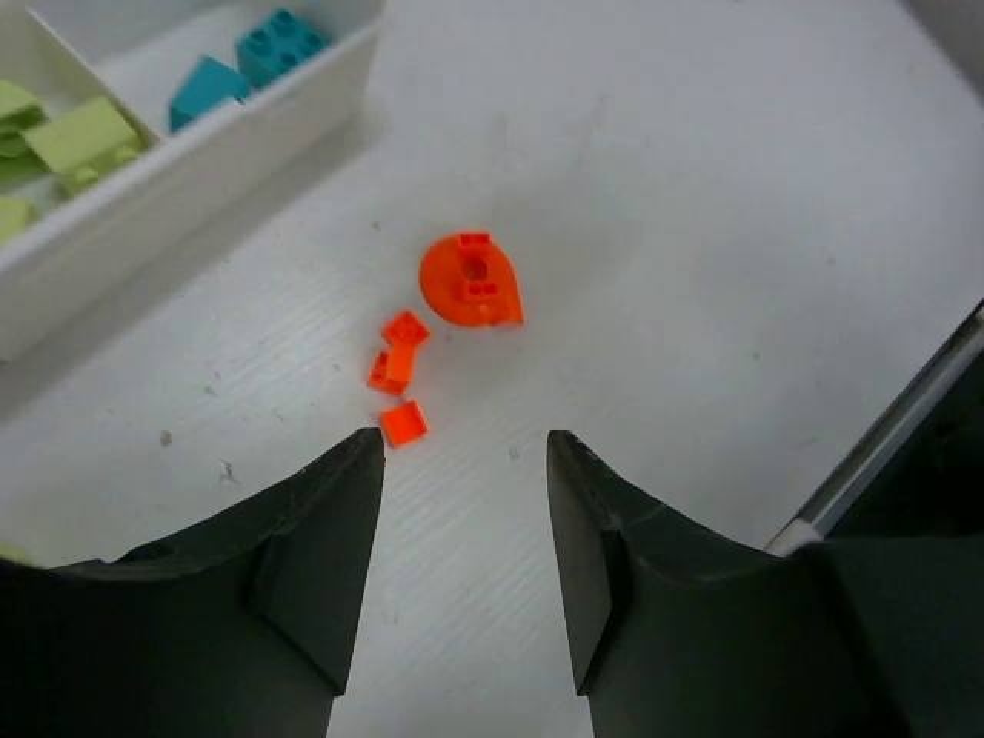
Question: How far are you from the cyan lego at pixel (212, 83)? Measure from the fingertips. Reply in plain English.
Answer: The cyan lego at pixel (212, 83) is 19.3 centimetres away.

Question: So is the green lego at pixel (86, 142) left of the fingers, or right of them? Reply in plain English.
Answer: I'm going with left.

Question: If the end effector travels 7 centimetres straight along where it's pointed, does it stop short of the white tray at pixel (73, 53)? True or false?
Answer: True

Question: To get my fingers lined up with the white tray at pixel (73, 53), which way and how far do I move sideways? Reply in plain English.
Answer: 14.8 centimetres to the left, more or less.

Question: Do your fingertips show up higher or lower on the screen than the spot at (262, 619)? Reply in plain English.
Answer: The fingertips are higher in the 2D image.

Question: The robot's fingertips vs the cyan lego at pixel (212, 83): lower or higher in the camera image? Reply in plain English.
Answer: In the camera image, the robot's fingertips appear lower than the cyan lego at pixel (212, 83).

